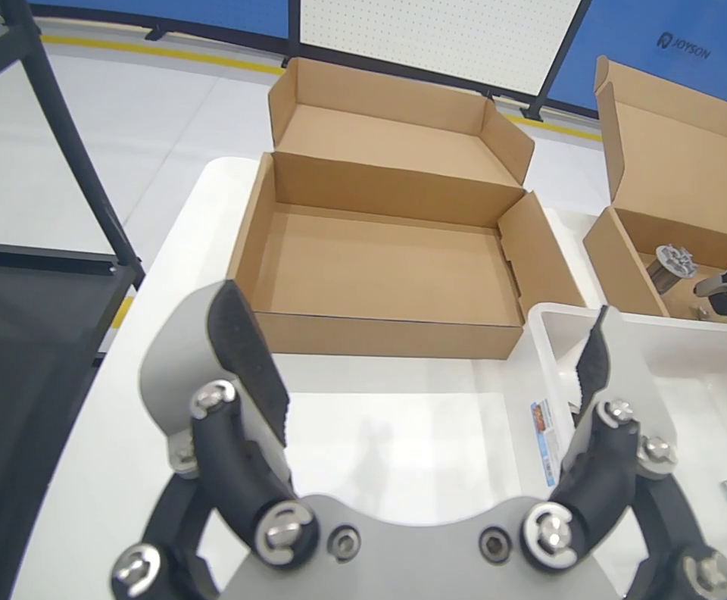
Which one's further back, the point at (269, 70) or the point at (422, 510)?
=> point at (269, 70)
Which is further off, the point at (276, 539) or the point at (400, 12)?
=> point at (400, 12)
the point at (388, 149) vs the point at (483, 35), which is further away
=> point at (483, 35)
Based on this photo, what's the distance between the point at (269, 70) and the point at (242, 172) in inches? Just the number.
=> 72.4
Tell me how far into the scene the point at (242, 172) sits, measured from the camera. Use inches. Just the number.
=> 18.7
